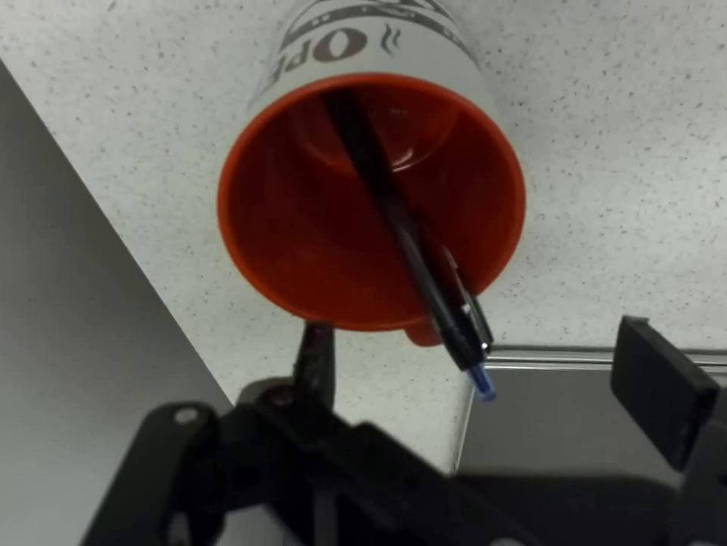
- How far into the scene is the spot at pixel 28,188, counting from the camera?
- ~12.7 in
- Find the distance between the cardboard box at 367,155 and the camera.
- not in view
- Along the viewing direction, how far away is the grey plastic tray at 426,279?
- no grey plastic tray visible
- does the spot at pixel 241,331 exceed 20 in in distance from the camera
Answer yes or no.
- no
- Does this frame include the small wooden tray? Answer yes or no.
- no
